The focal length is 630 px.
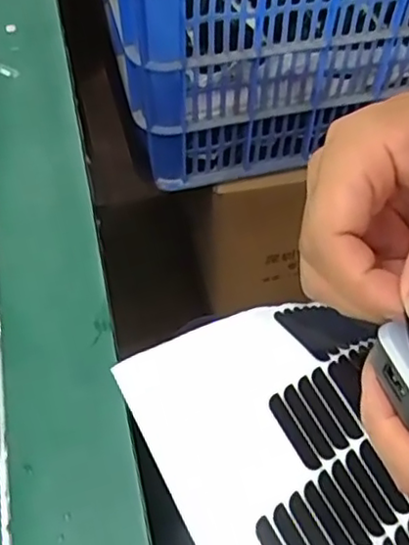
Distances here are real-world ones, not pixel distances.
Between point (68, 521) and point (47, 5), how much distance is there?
34.9cm

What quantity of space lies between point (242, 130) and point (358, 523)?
0.529 metres

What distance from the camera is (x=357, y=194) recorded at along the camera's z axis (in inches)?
8.12

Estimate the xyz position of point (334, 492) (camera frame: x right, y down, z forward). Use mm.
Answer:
(58, 98, 281)

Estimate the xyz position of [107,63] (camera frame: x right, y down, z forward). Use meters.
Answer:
(-0.174, -0.381, 1.162)

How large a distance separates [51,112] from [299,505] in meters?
0.275

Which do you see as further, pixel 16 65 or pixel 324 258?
pixel 16 65

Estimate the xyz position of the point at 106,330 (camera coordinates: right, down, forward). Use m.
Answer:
(-0.046, 0.027, 0.312)

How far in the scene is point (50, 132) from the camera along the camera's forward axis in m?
0.392

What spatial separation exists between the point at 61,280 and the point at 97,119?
0.913 metres

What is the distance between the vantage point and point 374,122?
212 millimetres

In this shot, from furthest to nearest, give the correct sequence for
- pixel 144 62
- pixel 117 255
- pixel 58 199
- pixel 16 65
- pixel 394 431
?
pixel 117 255 > pixel 144 62 > pixel 16 65 > pixel 58 199 > pixel 394 431

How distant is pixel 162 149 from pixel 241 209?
0.145 meters

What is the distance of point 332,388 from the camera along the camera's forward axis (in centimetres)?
30.3

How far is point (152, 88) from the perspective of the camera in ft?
2.122

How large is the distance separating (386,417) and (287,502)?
81 mm

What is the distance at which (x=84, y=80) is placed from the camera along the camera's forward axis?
1.164 m

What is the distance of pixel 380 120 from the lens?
0.695 feet

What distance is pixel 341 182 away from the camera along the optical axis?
20.9cm

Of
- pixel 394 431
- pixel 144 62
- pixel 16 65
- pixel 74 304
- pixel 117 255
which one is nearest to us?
pixel 394 431

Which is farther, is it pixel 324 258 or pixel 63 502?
pixel 63 502

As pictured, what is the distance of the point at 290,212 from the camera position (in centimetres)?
84.2

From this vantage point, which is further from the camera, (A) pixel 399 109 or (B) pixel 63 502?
(B) pixel 63 502
